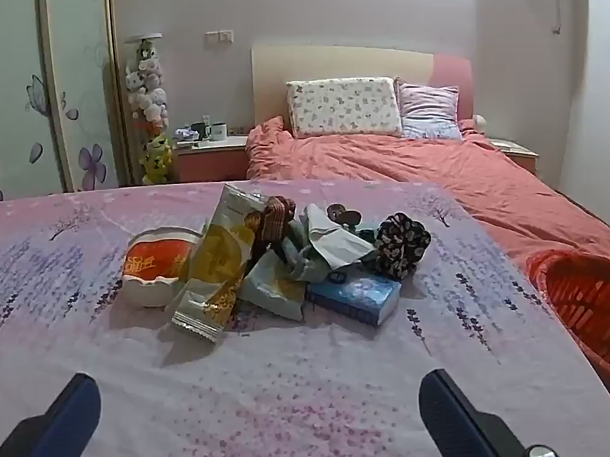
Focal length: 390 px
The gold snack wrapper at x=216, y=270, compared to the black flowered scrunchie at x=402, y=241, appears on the left side in the image.
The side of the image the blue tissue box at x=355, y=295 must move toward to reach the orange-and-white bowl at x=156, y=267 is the left.
